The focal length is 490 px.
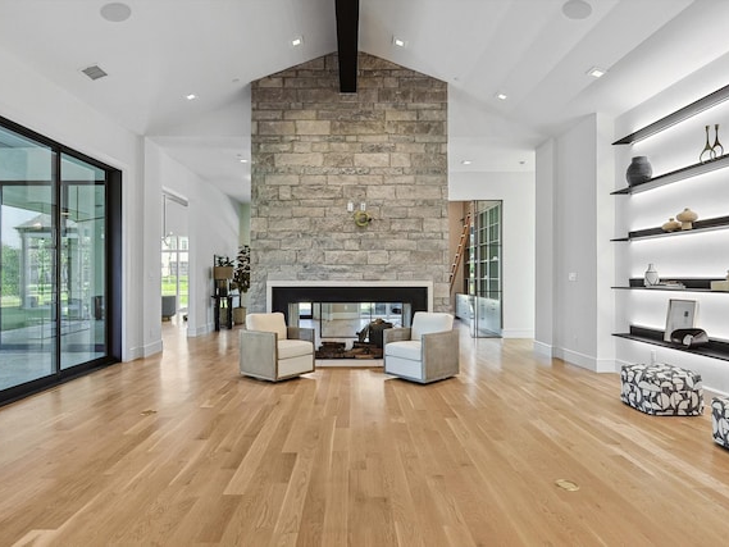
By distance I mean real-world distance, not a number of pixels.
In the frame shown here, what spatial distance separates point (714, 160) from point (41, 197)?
6.39 meters

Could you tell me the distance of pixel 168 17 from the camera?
4568 mm

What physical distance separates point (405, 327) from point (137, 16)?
14.4ft

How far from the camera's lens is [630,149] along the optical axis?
18.9 feet

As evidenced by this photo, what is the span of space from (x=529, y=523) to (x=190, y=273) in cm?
833

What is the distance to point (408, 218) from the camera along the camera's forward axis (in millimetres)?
6632

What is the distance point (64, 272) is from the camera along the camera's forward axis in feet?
17.6

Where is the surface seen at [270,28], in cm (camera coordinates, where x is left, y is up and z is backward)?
(106, 277, -547)

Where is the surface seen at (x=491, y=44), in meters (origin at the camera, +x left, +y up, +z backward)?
(-1.40, 2.54, -5.42)

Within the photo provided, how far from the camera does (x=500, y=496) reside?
253cm

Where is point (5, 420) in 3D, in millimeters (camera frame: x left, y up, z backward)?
(2835, -1164, -3778)

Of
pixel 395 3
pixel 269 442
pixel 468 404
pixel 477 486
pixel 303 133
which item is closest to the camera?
pixel 477 486

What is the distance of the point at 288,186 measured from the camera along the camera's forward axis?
260 inches

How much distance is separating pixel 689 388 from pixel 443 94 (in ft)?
15.1

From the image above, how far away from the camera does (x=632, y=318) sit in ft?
18.9

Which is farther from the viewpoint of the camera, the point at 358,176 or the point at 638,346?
the point at 358,176

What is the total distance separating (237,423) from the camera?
3.77 meters

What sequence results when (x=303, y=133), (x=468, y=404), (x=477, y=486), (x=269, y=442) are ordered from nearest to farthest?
(x=477, y=486)
(x=269, y=442)
(x=468, y=404)
(x=303, y=133)

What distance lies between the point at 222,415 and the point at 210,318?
22.1 feet

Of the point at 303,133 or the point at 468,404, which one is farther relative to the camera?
the point at 303,133

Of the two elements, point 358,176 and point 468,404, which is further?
point 358,176

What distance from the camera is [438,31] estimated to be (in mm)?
5509

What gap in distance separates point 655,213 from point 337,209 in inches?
148
